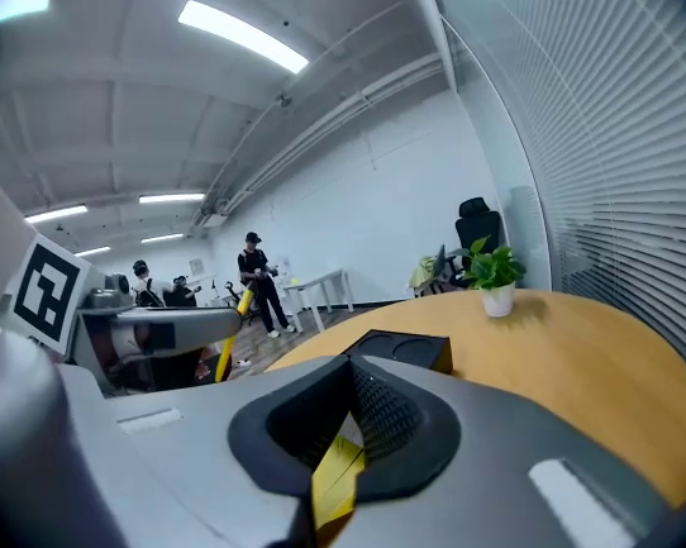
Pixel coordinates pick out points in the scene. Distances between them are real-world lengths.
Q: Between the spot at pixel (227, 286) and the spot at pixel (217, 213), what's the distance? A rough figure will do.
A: 196 centimeters
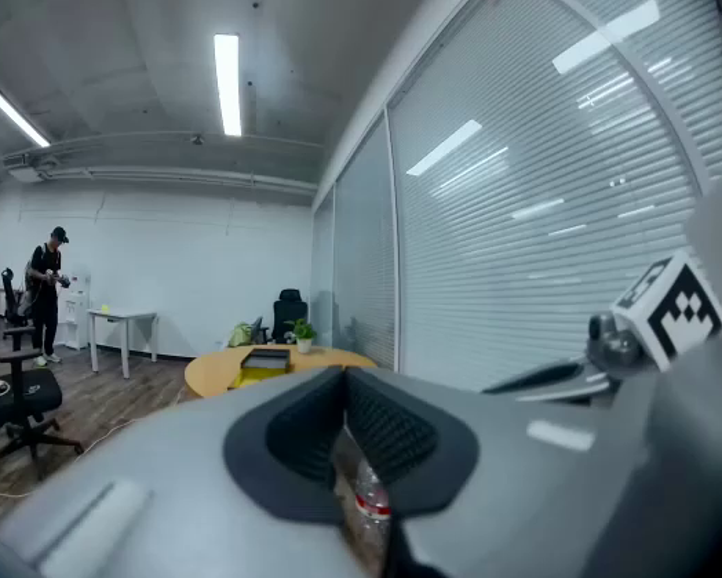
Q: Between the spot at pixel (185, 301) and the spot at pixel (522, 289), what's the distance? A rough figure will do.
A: 366 centimeters
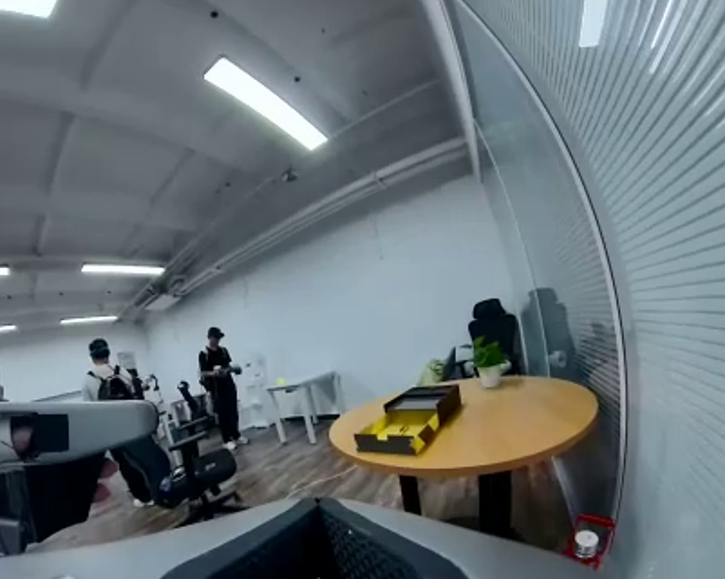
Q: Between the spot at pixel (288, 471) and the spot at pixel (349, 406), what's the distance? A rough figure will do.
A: 161 centimeters
